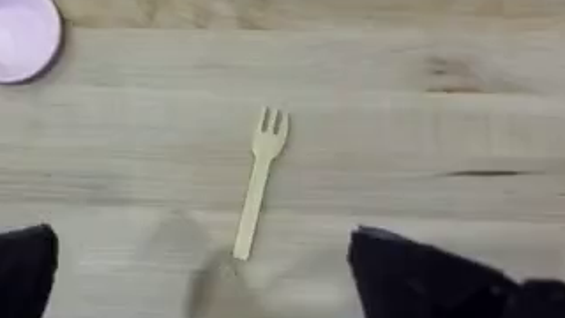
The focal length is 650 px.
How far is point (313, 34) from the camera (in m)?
0.477
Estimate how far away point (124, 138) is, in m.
0.478
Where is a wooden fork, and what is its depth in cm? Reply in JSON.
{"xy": [256, 177], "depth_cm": 46.2}
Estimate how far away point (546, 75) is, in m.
0.459
